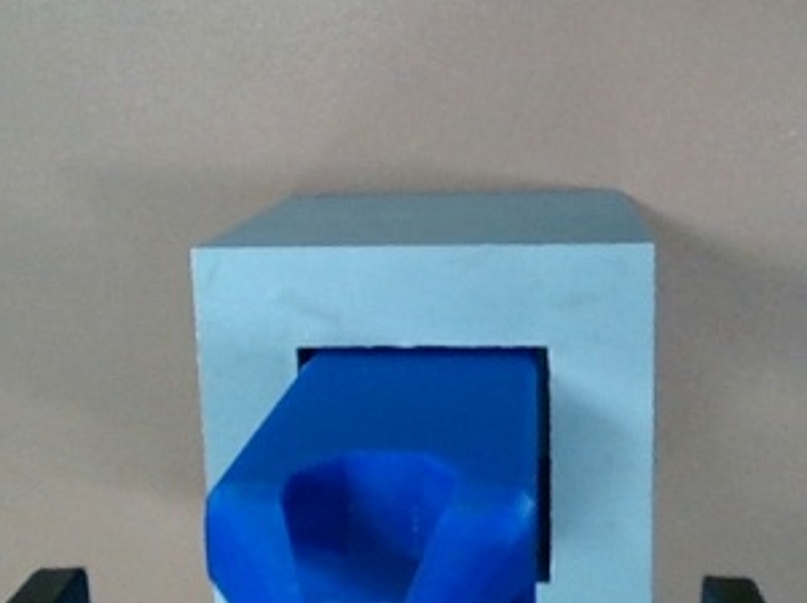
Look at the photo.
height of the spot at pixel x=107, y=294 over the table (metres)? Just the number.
0.000
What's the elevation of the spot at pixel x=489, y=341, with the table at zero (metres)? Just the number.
0.078
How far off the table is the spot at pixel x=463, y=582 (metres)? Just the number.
0.144
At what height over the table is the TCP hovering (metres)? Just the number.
0.127
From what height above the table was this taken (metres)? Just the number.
0.273
